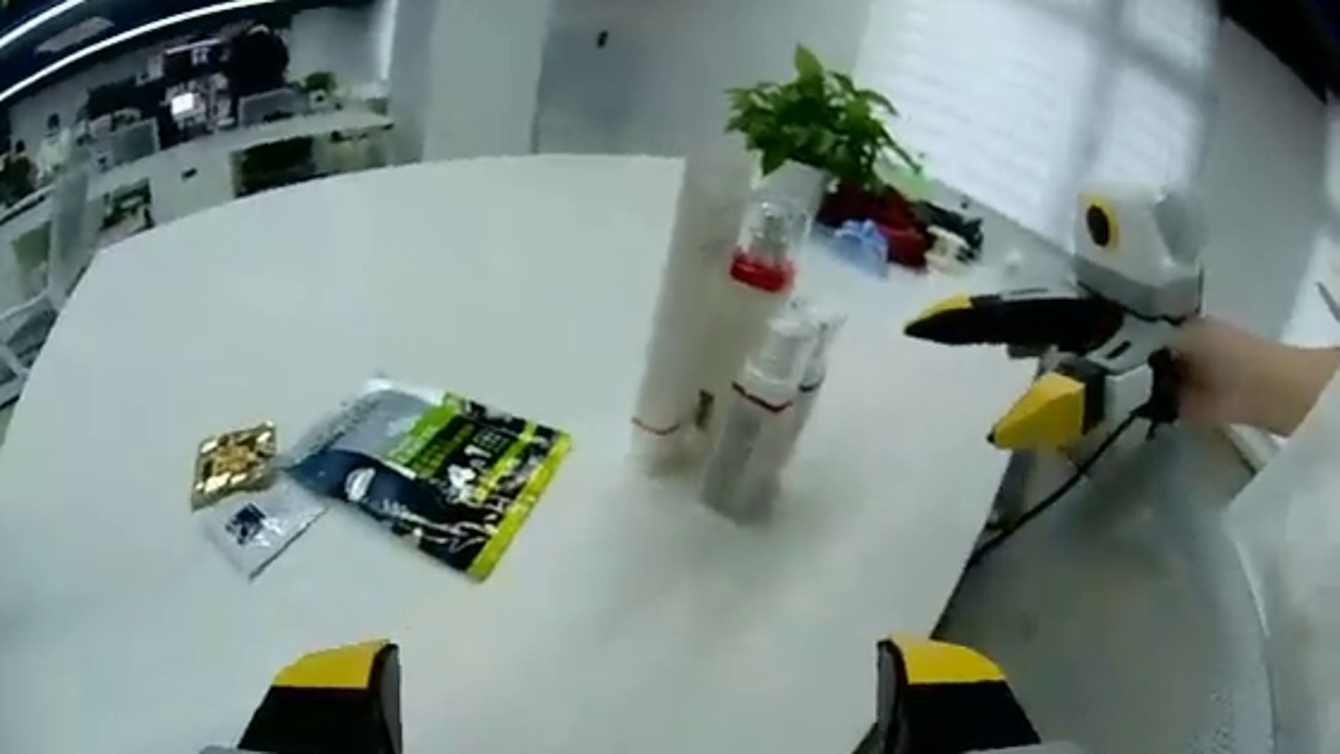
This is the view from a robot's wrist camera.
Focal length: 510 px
> Would a student be correct in claiming the camera is closer to the bottle at column 747, row 458 than to the potted plant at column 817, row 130?
yes
> Which of the bottle at column 747, row 458 or the potted plant could the wrist camera touch with a shorter straight move?
the bottle
